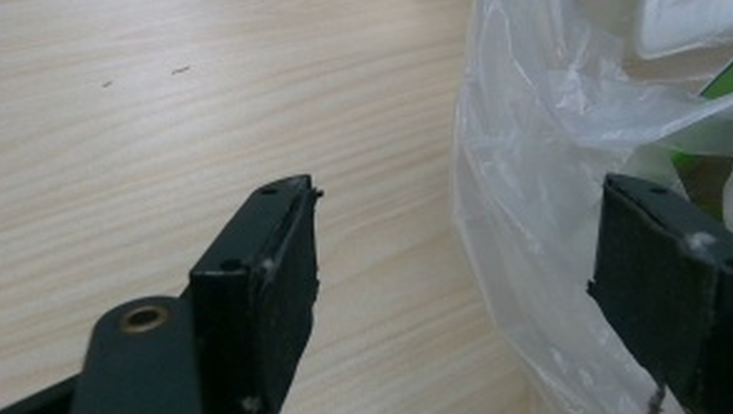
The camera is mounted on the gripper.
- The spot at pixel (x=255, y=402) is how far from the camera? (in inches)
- 2.9 in.
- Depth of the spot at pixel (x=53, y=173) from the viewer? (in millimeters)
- 224 mm.
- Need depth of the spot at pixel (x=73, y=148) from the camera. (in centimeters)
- 23.3 cm.
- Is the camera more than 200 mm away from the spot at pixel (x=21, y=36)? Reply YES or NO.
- YES.
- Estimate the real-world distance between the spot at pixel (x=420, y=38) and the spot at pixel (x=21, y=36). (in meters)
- 0.203 m.
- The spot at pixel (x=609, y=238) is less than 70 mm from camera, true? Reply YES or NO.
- NO.
